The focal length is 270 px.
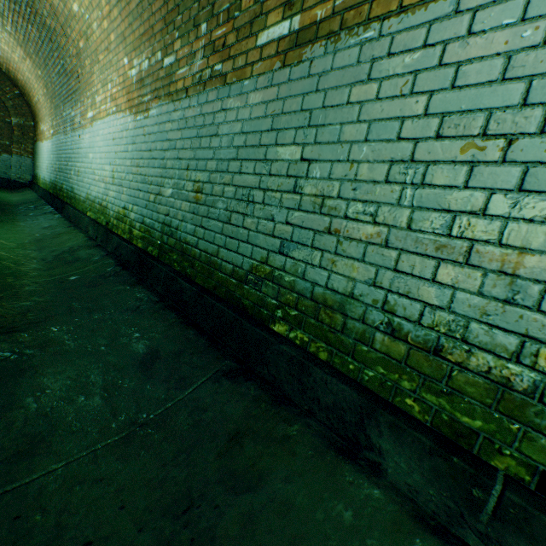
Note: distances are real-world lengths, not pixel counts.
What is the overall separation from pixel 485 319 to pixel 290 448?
0.93 metres

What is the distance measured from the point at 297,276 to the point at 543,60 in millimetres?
1237

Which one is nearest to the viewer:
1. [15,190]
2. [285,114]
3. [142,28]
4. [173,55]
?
[285,114]

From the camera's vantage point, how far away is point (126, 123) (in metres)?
3.69

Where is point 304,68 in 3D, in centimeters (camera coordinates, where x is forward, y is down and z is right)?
(157, -118, 18)

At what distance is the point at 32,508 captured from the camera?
0.99m

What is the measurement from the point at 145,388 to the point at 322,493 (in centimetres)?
107

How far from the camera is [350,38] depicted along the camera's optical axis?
138cm

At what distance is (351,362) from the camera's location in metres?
1.33

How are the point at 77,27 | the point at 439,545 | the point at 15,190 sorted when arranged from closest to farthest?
1. the point at 439,545
2. the point at 77,27
3. the point at 15,190

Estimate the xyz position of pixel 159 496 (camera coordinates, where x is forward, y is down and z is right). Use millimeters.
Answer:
(1068, 876, -446)

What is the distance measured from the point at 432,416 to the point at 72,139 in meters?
8.12

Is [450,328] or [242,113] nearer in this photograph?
[450,328]

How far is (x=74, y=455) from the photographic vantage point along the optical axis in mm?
1187

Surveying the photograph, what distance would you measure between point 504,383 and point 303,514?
0.84 metres

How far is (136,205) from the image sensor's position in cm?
338

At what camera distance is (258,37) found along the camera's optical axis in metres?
1.84

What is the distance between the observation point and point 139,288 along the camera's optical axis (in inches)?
102

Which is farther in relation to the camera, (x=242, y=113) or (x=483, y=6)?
(x=242, y=113)

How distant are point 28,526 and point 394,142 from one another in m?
2.02

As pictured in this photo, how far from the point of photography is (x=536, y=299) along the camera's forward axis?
887 mm

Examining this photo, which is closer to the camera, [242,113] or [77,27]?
[242,113]

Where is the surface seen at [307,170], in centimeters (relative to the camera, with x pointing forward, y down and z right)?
(155, -58, 20)
